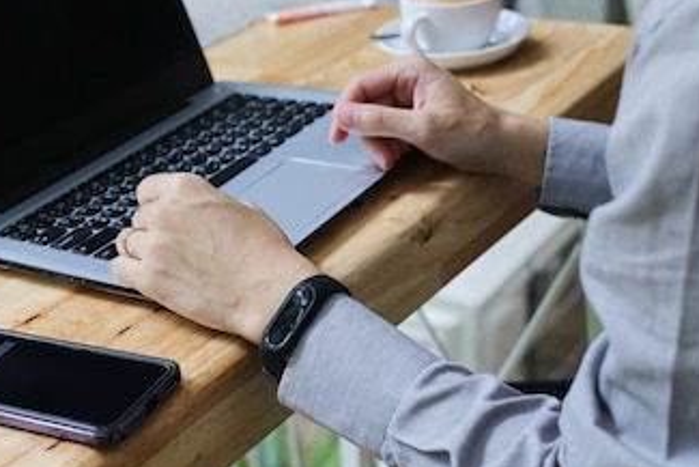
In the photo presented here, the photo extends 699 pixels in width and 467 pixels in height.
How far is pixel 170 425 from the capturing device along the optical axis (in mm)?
740

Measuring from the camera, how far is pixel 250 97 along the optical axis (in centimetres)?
119

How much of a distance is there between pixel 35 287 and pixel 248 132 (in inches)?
11.1

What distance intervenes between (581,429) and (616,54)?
0.73 meters

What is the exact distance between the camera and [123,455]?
28.0 inches

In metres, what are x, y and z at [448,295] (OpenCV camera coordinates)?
(0.15, 0.09, 1.90)

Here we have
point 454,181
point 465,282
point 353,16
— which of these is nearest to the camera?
point 454,181

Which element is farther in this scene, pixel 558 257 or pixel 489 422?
pixel 558 257

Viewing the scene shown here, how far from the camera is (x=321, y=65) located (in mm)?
1314

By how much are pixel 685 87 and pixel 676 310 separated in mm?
103

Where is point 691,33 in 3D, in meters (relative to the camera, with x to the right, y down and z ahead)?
(0.15, -0.09, 0.58)

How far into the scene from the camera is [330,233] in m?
0.95

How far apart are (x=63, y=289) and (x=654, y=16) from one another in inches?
18.8

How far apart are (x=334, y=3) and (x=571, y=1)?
1.09 m

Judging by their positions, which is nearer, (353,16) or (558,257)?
(353,16)

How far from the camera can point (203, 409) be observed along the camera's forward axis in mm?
766

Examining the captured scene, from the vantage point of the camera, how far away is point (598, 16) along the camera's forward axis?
2.45 m

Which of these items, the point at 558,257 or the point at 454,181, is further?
the point at 558,257

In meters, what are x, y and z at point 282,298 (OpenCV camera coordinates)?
(-0.04, 0.04, 0.80)

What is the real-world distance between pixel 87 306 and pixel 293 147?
0.89ft

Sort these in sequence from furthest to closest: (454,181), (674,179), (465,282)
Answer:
(465,282) → (454,181) → (674,179)

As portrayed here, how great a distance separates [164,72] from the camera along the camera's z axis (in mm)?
1167

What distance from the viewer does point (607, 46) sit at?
1329mm
